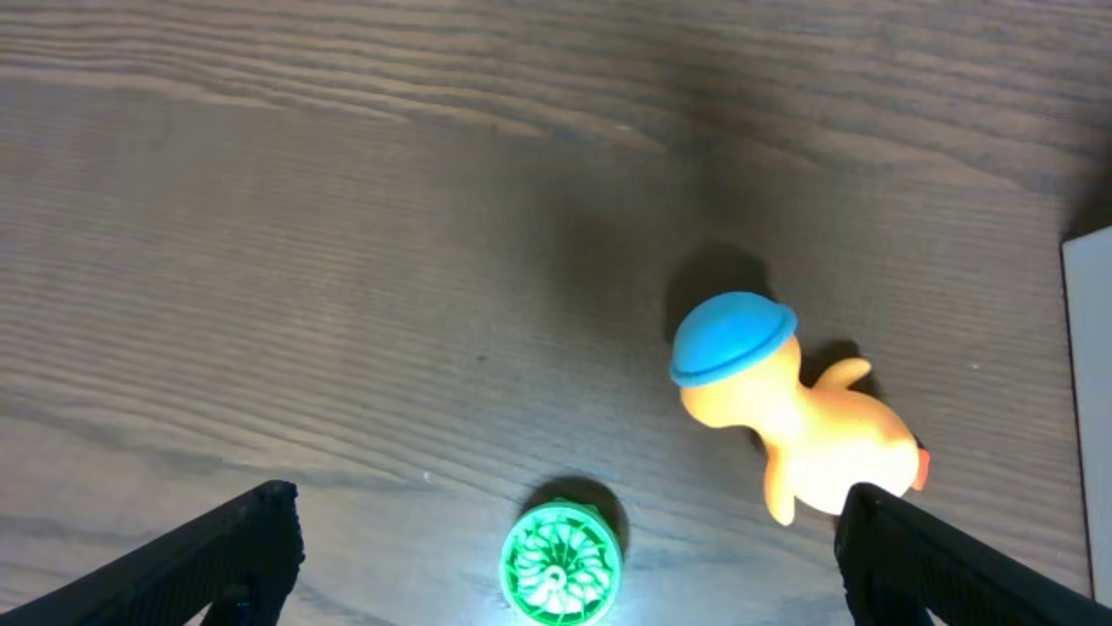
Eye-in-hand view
required jaw opening for the blue cap located at [739, 327] (centimeters) = 3.0
the blue cap located at [739, 327] estimated length (centimeters) = 4.8
depth reading for the blue cap located at [739, 327] (centimeters) = 21.3
